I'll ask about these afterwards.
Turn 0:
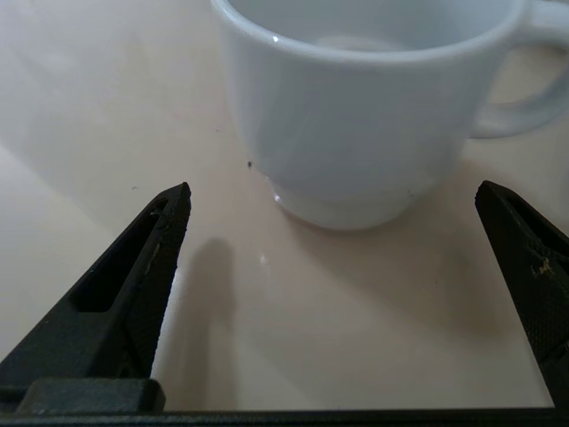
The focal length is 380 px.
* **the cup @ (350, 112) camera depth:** 3.5 inches
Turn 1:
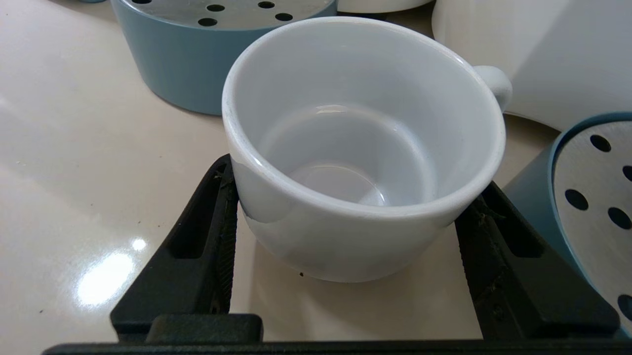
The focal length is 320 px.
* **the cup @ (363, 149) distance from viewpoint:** 5.3 inches
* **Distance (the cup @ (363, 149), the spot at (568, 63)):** 4.3 inches
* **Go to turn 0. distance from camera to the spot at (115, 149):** 7.2 inches
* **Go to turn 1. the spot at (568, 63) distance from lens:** 5.9 inches
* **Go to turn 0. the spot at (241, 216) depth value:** 6.1 inches
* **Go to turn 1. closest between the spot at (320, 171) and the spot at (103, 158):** the spot at (320, 171)
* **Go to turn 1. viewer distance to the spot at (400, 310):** 5.2 inches
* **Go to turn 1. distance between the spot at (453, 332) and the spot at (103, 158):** 7.2 inches
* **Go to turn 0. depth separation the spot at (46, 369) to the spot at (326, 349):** 2.2 inches
